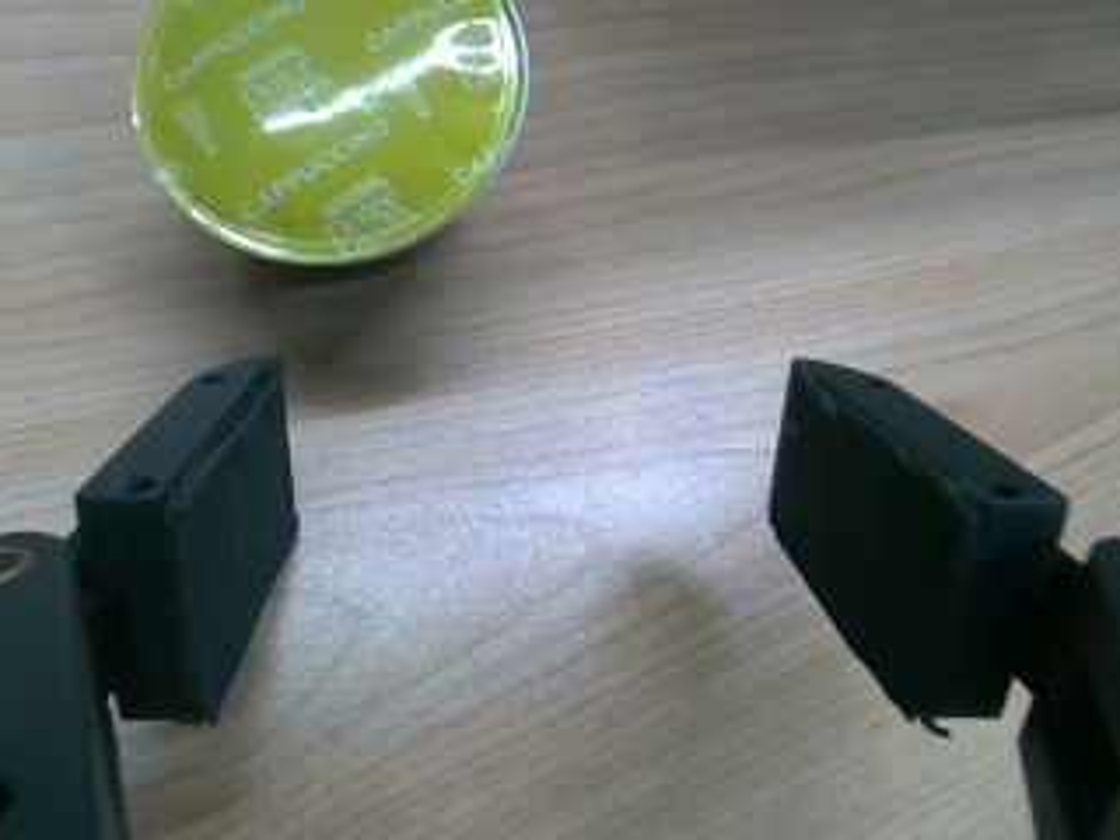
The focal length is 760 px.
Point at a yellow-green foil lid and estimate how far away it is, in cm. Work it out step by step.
Pixel: (330, 110)
Endpoints: (141, 133), (516, 133)
Apparent size = 516 - 141 = 375 px
Physical size ≈ 4.9 cm
Distance from the camera = focal length × physical size / apparent size = 760 × 4.9 / 375 = 9.9 cm
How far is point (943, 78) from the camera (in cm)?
20.2
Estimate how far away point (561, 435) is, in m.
0.121
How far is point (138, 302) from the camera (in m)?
0.117
